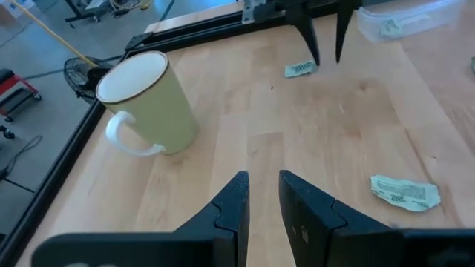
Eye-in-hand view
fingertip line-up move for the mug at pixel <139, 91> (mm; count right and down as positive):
[-120, -12]
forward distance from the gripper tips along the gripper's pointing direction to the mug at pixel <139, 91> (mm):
164
